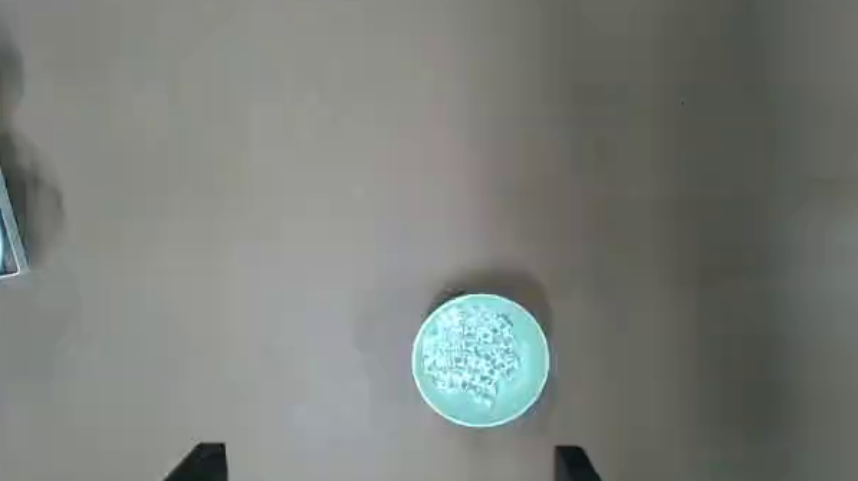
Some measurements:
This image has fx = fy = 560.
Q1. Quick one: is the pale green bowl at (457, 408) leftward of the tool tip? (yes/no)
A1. no

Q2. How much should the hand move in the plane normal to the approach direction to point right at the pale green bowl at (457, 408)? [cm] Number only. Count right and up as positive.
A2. [3.6, -14.1]

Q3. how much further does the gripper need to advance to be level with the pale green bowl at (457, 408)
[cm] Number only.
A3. 40.5

